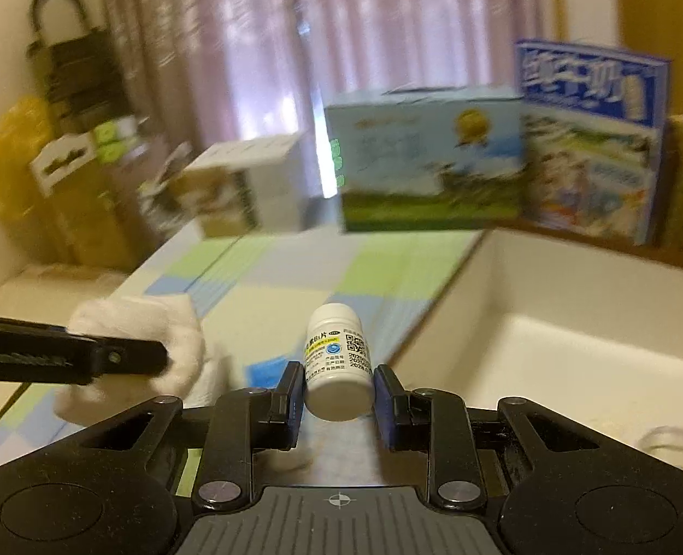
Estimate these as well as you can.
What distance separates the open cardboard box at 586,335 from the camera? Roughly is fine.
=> about 15 inches
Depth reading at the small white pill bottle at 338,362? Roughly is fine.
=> about 5 inches
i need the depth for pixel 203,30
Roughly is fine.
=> about 56 inches
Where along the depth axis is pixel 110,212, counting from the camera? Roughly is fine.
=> about 44 inches
